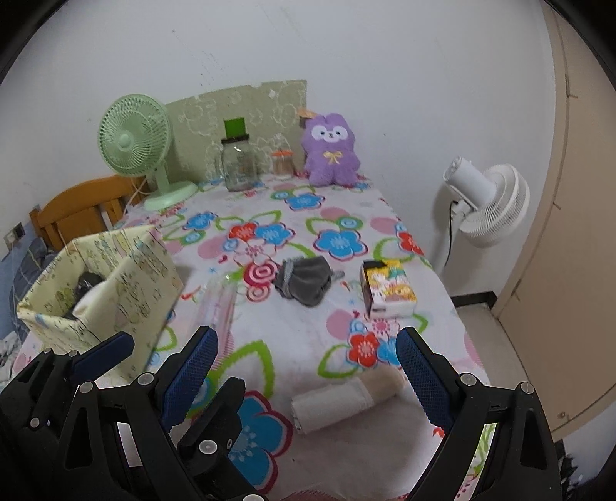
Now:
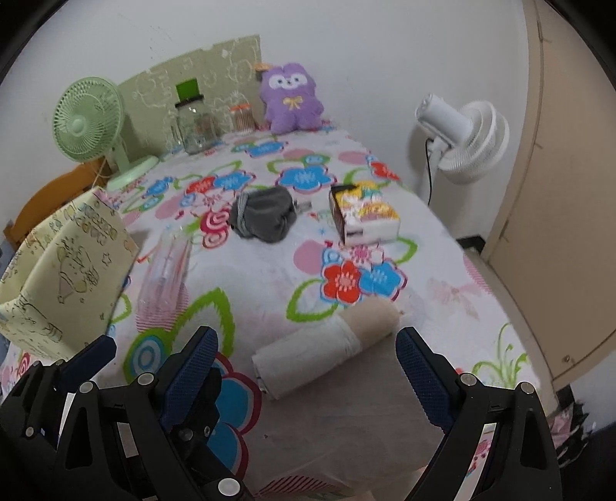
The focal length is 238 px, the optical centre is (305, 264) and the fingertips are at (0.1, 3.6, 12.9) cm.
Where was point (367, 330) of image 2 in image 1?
[379, 390]
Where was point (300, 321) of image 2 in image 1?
[328, 377]
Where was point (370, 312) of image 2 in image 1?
[383, 376]
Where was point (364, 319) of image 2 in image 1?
[377, 381]
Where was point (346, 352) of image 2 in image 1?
[361, 406]
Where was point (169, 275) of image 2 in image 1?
[218, 322]
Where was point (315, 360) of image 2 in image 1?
[338, 409]
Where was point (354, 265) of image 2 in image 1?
[374, 336]
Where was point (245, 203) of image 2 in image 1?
[291, 270]
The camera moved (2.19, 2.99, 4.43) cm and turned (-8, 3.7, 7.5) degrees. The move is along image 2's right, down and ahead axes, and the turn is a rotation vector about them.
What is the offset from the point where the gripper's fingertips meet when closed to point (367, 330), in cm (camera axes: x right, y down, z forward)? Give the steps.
Same point in image 1: (379, 390)
Lens distortion: too large to triangulate
Estimated depth: about 13.3 cm
Right of the camera: about 3.6 cm
Down from the camera: about 3.9 cm
Offset = (right, down, depth) - fingertips = (3.6, 3.9, 13.3) - (0.1, 3.6, 12.9) = (3.5, 0.3, 0.4) cm
Between the fingers? maybe
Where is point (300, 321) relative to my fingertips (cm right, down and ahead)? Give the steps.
Same point in image 1: (328, 377)
Lens distortion: too large to triangulate
Estimated depth: about 16.0 cm
Right of the camera = (x - centre x) * depth / focal length = (300 - 305) * 16.0 / 238 = -0.3 cm
Down from the camera = (y - centre y) * depth / focal length = (321 - 264) * 16.0 / 238 = 3.8 cm
Offset = (right, down, depth) - fingertips = (-0.3, 3.8, 16.0) - (0.1, 3.6, 12.9) = (-0.4, 0.2, 3.1) cm
Between the fingers? no
